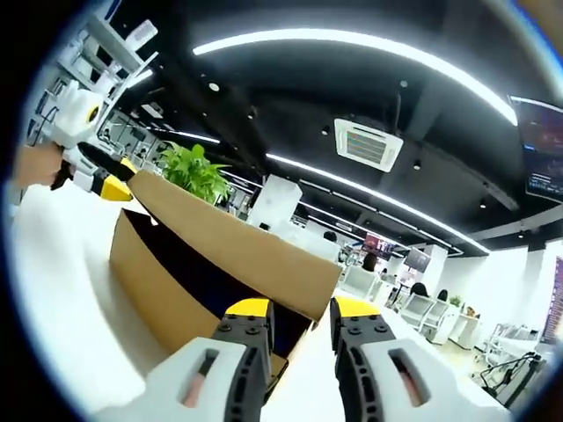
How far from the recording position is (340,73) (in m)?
1.612

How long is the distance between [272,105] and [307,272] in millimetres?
3157

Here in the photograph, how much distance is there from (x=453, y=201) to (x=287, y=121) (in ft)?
11.604

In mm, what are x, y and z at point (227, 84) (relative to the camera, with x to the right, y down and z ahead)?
(-1155, -2191, 2395)

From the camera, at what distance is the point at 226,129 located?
3964mm

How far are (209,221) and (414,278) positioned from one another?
3.887 meters

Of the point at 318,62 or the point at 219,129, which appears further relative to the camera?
the point at 219,129

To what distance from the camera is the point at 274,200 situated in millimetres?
5487

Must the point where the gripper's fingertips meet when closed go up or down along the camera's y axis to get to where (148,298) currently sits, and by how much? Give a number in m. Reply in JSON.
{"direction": "down", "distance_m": 0.033}

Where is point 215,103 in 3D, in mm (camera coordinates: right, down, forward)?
(-1652, -2278, 3016)

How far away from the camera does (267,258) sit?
0.379 feet

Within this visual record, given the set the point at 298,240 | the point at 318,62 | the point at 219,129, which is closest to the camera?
the point at 298,240

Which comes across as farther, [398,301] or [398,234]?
[398,234]

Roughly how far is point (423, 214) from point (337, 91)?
3.429 m

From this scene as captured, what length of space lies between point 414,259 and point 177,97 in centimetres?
620.6

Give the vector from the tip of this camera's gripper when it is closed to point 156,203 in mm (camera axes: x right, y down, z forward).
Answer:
(-159, -67, 27)

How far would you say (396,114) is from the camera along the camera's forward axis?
181.4 centimetres

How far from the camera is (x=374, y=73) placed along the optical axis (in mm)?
1418

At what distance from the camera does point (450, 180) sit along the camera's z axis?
2250mm

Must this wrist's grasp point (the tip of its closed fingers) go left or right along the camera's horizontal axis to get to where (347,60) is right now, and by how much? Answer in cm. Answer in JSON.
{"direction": "right", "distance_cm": 54.1}

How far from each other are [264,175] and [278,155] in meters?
1.343

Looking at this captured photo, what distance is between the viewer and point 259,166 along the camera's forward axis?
5257mm

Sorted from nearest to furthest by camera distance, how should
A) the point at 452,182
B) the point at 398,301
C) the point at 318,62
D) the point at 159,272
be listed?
the point at 159,272
the point at 318,62
the point at 452,182
the point at 398,301

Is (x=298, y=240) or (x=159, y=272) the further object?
(x=298, y=240)

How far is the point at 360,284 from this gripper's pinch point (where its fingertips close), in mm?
2511

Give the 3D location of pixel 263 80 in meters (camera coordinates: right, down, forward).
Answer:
(-0.468, -1.934, 2.121)

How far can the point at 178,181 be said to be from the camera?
64.3 cm
